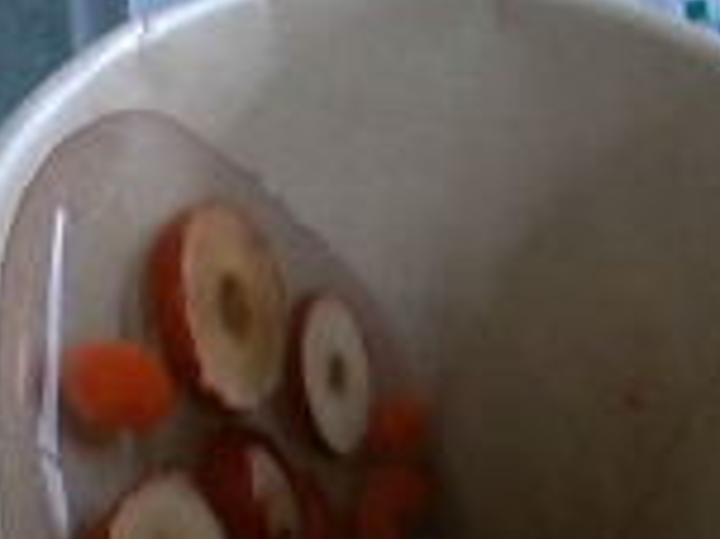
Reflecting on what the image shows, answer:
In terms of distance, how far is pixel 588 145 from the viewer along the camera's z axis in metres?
0.110

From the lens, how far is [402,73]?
0.107 meters

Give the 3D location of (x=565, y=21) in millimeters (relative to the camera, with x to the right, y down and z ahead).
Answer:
(19, -23, 102)

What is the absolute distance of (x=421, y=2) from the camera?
10.1 cm

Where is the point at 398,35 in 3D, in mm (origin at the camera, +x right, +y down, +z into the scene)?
(4, -22, 103)

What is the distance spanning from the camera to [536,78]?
107 mm

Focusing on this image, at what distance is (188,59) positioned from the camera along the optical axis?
0.094 m

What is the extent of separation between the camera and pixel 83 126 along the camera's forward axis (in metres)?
0.088

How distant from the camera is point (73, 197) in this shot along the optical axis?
0.087m

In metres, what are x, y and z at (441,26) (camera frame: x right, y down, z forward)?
(0.008, -0.023, 0.103)

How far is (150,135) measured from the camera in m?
0.094

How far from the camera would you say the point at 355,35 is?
10.2 cm
